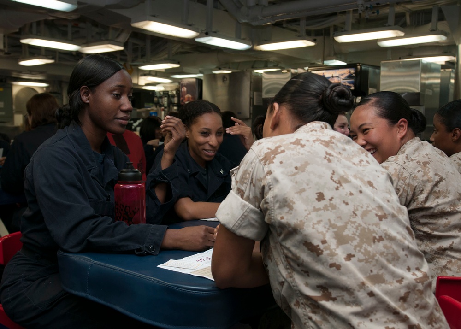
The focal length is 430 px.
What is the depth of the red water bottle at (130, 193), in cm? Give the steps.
Endpoints: (129, 162), (130, 225)
Physical size ≈ 27.2 cm
Size in the image = √((130 − 129)² + (225 − 162)²) = 63 px
Depth = focal length × physical size ÷ size in the image = 430 × 27.2 ÷ 63 = 185.7 cm
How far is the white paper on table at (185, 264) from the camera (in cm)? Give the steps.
Endpoints: (157, 266), (211, 264)
Physical size ≈ 19.1 cm
Size in the image = √((211 − 157)² + (266 − 264)²) = 54 px
Depth = focal length × physical size ÷ size in the image = 430 × 19.1 ÷ 54 = 152.1 cm
